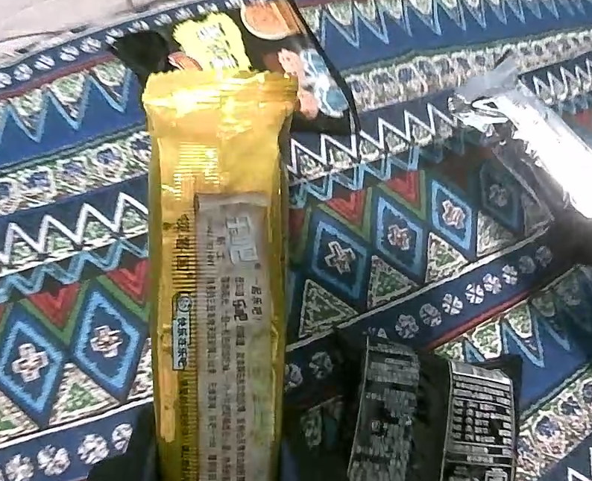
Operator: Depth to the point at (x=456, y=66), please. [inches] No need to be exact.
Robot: Looks like 11 in.
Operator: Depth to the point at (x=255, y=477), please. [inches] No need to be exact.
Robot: Looks like 4 in.
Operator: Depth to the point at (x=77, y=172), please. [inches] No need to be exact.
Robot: Looks like 8 in.
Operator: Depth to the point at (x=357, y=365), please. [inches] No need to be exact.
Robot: Looks like 7 in.
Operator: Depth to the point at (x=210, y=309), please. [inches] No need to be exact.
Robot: Looks like 4 in.
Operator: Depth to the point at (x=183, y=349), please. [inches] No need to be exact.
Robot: Looks like 4 in.
